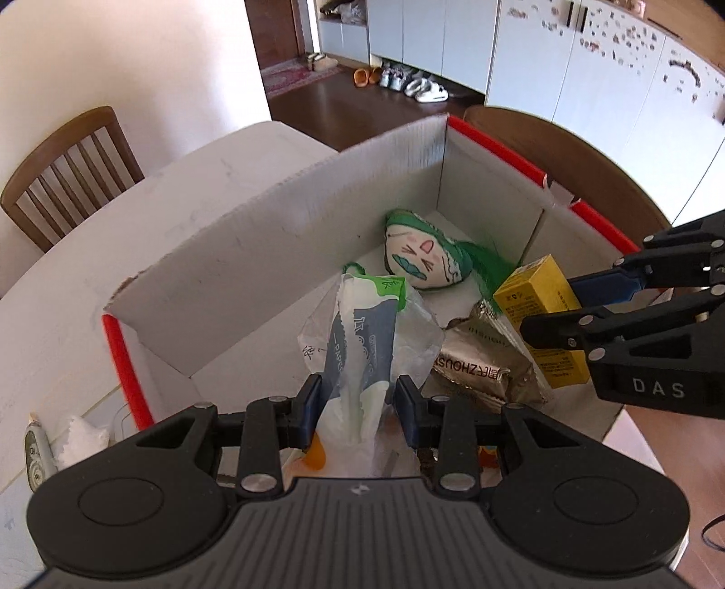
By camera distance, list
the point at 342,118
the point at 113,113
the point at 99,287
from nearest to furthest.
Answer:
the point at 99,287 → the point at 113,113 → the point at 342,118

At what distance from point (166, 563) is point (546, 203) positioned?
0.739 ft

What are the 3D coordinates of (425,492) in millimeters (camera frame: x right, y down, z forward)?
(12, 36, 57)

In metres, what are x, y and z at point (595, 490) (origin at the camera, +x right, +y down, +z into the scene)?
(0.047, 0.038, 0.048)

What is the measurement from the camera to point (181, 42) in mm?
699

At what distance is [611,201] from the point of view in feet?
0.99

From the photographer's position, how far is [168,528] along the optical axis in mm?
42

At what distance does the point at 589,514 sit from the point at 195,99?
1.27 meters

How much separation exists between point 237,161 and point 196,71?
0.81 meters

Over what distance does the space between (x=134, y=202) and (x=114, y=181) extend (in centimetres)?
74.5

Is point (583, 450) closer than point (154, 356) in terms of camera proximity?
Yes

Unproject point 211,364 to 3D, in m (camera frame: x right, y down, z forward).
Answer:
(-0.118, 0.048, 0.247)

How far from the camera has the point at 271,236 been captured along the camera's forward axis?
198 millimetres

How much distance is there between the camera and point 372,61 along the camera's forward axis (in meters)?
2.23

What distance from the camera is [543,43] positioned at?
3.741ft

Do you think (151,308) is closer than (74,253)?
Yes

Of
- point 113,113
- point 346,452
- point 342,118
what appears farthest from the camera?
point 342,118

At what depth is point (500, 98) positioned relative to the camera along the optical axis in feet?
5.34

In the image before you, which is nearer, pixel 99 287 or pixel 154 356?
pixel 154 356

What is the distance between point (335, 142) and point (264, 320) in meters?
1.63

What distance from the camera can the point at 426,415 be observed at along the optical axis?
0.10 m

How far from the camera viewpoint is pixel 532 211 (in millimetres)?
191

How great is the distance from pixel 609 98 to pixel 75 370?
1948 millimetres
